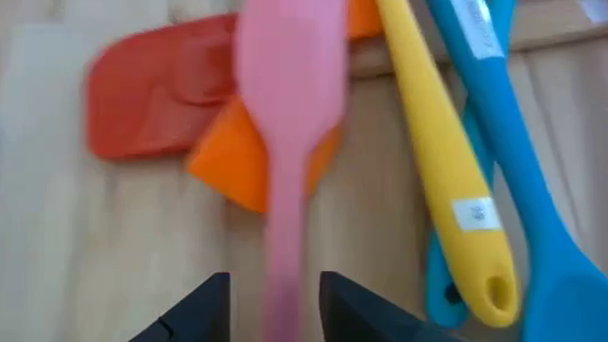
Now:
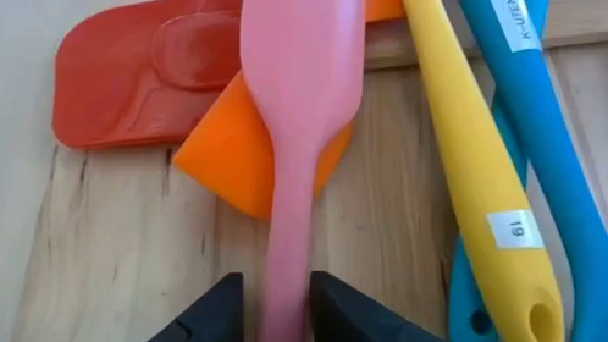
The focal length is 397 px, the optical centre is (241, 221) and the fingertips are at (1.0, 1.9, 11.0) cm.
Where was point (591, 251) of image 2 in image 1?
[543, 230]
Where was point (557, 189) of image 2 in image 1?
[517, 181]
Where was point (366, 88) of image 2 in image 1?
[353, 95]
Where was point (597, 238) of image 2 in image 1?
[549, 219]
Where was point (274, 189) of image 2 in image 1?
[270, 189]
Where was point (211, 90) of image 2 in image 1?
[218, 105]
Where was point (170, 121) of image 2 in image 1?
[183, 133]
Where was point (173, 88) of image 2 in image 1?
[186, 104]
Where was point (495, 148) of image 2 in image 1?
[460, 146]
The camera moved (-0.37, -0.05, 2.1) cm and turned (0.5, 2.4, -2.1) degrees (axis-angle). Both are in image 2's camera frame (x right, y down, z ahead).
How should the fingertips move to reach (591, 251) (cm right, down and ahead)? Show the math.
In image 1: (543, 230)
Lens distortion: small
With the camera's turn undone = (543, 230) rotated by (-0.5, -2.4, 2.1) degrees = (517, 244)
Disparity in x = 517 − 591 = -74 px
Pixels from centre = 517 − 241 = 276 px
Depth = (focal length × move right − pixels from centre × move ahead) ÷ disparity = (397 × (-0.37) − 276 × 2.1) ÷ (-74) = (-146.89 − 579.6) ÷ (-74) = -726.49 ÷ (-74) = 9.8 cm
Right of the camera = (x − centre x) × depth ÷ focal length = (591 − 241) × 9.8 ÷ 397 = 8.6 cm
Down from the camera = (y − centre y) × depth ÷ focal length = (251 − 221) × 9.8 ÷ 397 = 0.7 cm
Offset = (right, down, depth) − fingertips = (8.6, 0.7, 9.8) − (1.0, 1.9, 11.0) = (7.6, -1.2, -1.2) cm
Between the fingers? no
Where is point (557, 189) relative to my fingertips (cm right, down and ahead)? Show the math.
In image 1: (517, 181)
Lens distortion: small
With the camera's turn undone = (517, 181) rotated by (-0.5, -2.4, 2.1) degrees = (494, 195)
Disparity in x = 494 − 557 = -63 px
Pixels from centre = 494 − 241 = 253 px
Depth = (focal length × move right − pixels from centre × move ahead) ÷ disparity = (397 × (-0.37) − 253 × 2.1) ÷ (-63) = (-146.89 − 531.3) ÷ (-63) = -678.19 ÷ (-63) = 10.8 cm
Right of the camera = (x − centre x) × depth ÷ focal length = (557 − 241) × 10.8 ÷ 397 = 8.6 cm
Down from the camera = (y − centre y) × depth ÷ focal length = (189 − 221) × 10.8 ÷ 397 = -0.9 cm
Offset = (right, down, depth) − fingertips = (8.6, -0.9, 10.8) − (1.0, 1.9, 11.0) = (7.6, -2.8, -0.2) cm
Between the fingers? no
